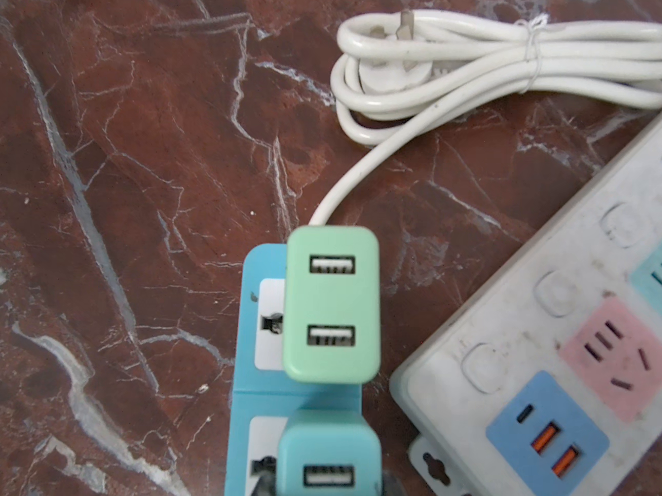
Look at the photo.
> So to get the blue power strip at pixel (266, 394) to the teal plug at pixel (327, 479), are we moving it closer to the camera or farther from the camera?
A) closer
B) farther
A
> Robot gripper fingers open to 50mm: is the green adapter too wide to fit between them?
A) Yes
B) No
B
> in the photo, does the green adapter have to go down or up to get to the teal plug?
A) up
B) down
B
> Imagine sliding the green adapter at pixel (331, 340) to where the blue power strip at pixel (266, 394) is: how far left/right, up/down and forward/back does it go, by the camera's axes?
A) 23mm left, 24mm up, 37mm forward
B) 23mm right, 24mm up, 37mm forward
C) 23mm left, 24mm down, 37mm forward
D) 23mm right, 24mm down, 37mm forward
C
